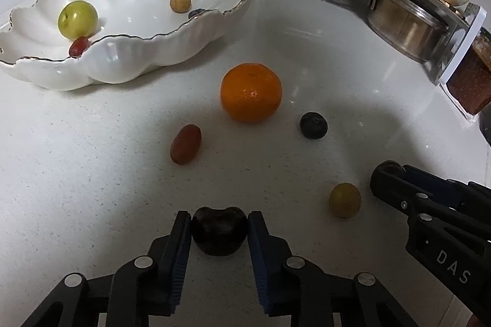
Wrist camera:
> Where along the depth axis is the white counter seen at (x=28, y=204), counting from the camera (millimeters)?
130 millimeters
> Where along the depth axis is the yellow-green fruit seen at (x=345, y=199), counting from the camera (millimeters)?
132 millimeters
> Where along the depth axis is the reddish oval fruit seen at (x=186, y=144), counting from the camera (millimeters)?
151 millimeters
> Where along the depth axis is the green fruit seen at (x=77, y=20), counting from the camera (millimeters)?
192 millimeters
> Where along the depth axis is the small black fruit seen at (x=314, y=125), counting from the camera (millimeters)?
167 millimeters
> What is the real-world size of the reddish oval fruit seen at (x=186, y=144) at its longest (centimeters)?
2.9 centimeters
